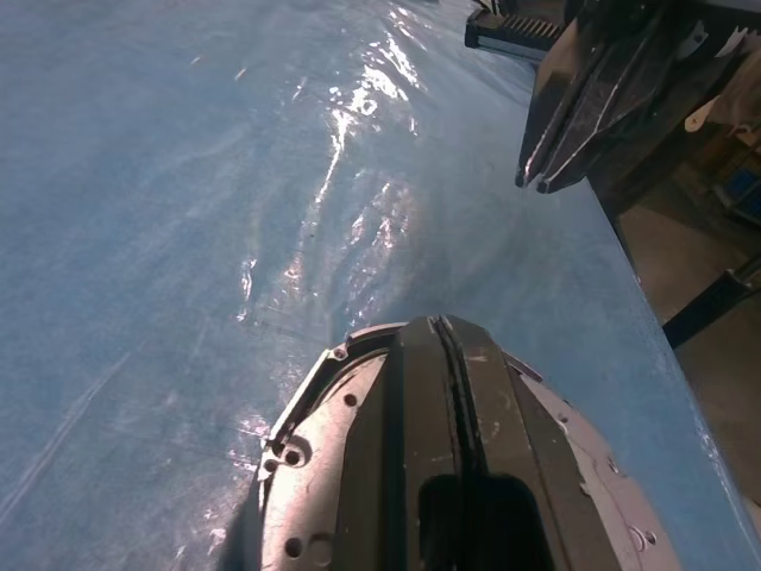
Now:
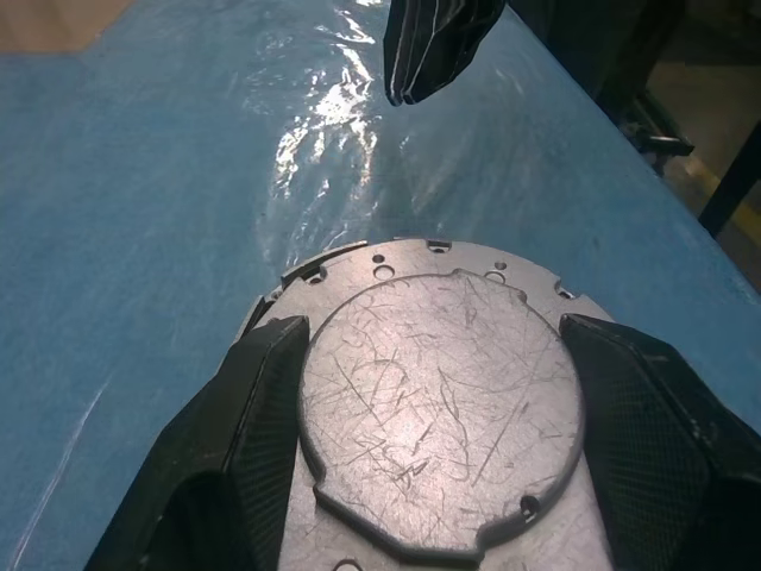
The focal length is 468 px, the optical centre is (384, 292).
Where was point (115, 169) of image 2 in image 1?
[170, 130]
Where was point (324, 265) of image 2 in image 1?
moved
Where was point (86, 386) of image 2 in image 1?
[94, 360]
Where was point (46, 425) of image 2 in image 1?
[41, 392]
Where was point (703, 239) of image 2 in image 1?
[689, 401]
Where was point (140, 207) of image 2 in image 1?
[189, 181]
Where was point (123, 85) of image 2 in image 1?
[193, 44]
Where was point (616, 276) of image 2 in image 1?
[617, 413]
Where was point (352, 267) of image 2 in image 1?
moved
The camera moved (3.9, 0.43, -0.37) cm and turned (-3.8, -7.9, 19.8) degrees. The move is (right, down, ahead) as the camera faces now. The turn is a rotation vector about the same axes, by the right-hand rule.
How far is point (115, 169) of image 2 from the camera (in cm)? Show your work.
Same point in image 1: (170, 130)
Lens distortion: small
Corrected for the turn = (170, 130) rotated by (3.8, 7.9, -19.8) degrees = (195, 175)
Parallax in x = 195 − 115 = 80 px
Pixels from centre = 195 − 384 = -189 px
Depth = (focal length × move right − pixels from centre × move ahead) ÷ parallax = (468 × 3.9 − (-189) × (-0.37)) ÷ 80 = (1825.2 − 69.93) ÷ 80 = 1755.27 ÷ 80 = 21.9 cm
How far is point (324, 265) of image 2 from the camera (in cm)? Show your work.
Same point in image 1: it moved, so can't triangulate
Depth by eye ≈ 11.7 cm
